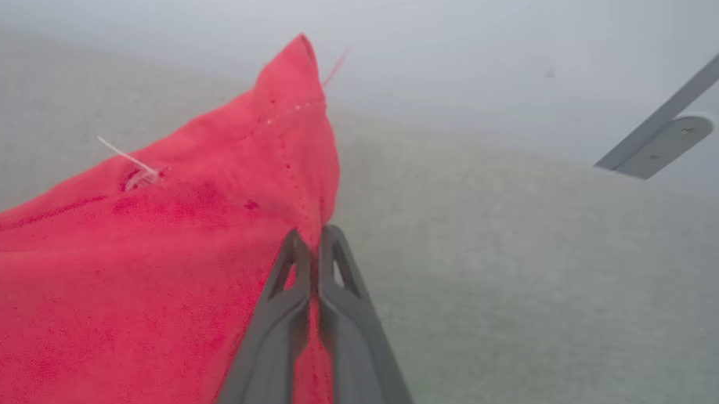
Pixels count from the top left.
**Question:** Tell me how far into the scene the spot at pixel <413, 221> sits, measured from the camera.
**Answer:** Around 24.7cm.

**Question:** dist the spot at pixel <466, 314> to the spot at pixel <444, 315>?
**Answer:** Close to 1.2cm.

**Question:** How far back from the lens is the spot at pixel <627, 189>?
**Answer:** Its depth is about 28.3cm.

